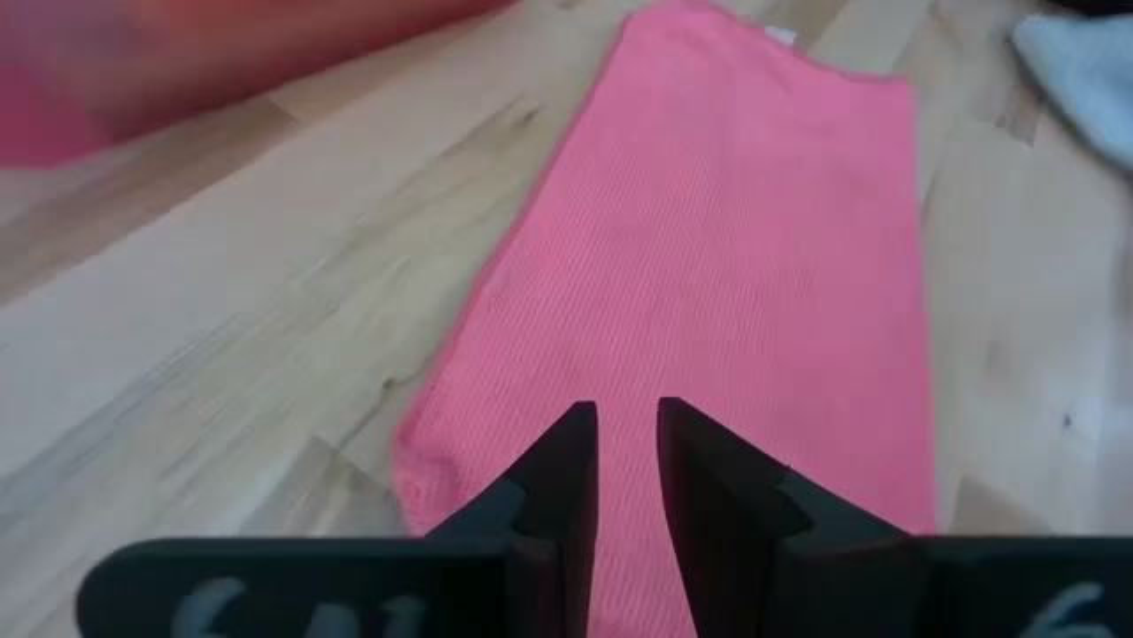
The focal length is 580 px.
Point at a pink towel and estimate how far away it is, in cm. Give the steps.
Pixel: (701, 273)
Edges: (511, 233), (932, 456)
Size in the image = √((932 - 511)² + (456 - 233)²) = 476 px
Real size ≈ 16.4 cm
Distance = focal length · real size / size in the image = 580 · 16.4 / 476 = 20.0 cm
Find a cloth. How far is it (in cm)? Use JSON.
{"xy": [1075, 50], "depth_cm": 34.7}
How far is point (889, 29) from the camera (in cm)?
35.7
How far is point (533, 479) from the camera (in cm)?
7.2
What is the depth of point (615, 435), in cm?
17.4
